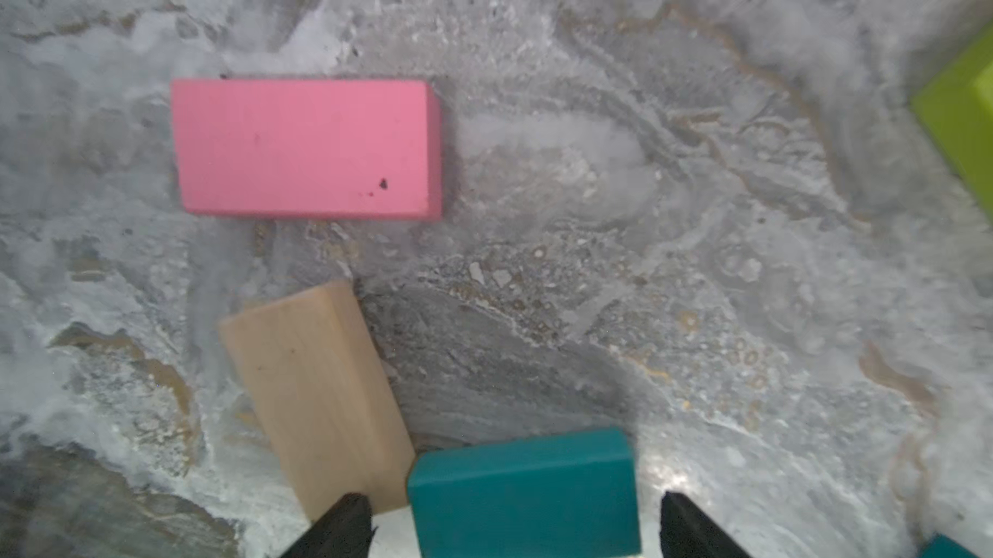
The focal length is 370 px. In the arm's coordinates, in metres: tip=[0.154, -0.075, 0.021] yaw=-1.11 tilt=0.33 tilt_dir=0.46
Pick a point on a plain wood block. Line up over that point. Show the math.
Plain wood block: pixel (299, 343)
Spot straight below the gripper: (515, 507)
Offset right in the picture ~ -0.055 m
Offset up in the picture ~ 0.043 m
Picture right, in the arm's axes = (cos(yaw), sin(yaw)) = (cos(-1.11), sin(-1.11)) = (0.445, -0.896)
Picture up, in the arm's axes = (-sin(yaw), cos(yaw)) = (0.896, 0.445)
Move = offset right * picture right + offset up * picture up = -0.055 * (0.445, -0.896) + 0.043 * (0.896, 0.445) = (0.014, 0.068) m
New position = tip + move = (0.154, -0.075) + (0.014, 0.068) = (0.168, -0.007) m
Length of the move = sqrt(0.014**2 + 0.068**2) = 0.069 m
Lined up before moving (within 0.02 m)? 0.069 >= 0.02, so no
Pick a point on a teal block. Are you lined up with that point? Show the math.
Teal block: pixel (520, 504)
Spot straight below the gripper: (515, 507)
Offset right in the picture ~ 0.002 m
Offset up in the picture ~ 0.001 m
Picture right, in the arm's axes = (cos(yaw), sin(yaw)) = (cos(-1.11), sin(-1.11)) = (0.445, -0.896)
Picture up, in the arm's axes = (-sin(yaw), cos(yaw)) = (0.896, 0.445)
Move = offset right * picture right + offset up * picture up = 0.002 * (0.445, -0.896) + 0.001 * (0.896, 0.445) = (0.002, -0.001) m
New position = tip + move = (0.154, -0.075) + (0.002, -0.001) = (0.156, -0.076) m
Length of the move = sqrt(0.002**2 + (-0.001)**2) = 0.002 m
Lined up (within 0.02 m)? 0.002 < 0.02, so yes
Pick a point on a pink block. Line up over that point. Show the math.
Pink block: pixel (284, 148)
Spot straight below the gripper: (515, 507)
Offset right in the picture ~ -0.055 m
Offset up in the picture ~ 0.087 m
Picture right, in the arm's axes = (cos(yaw), sin(yaw)) = (cos(-1.11), sin(-1.11)) = (0.445, -0.896)
Picture up, in the arm's axes = (-sin(yaw), cos(yaw)) = (0.896, 0.445)
Move = offset right * picture right + offset up * picture up = -0.055 * (0.445, -0.896) + 0.087 * (0.896, 0.445) = (0.053, 0.088) m
New position = tip + move = (0.154, -0.075) + (0.053, 0.088) = (0.207, 0.013) m
Length of the move = sqrt(0.053**2 + 0.088**2) = 0.103 m
Lined up before moving (within 0.02 m)? 0.103 >= 0.02, so no
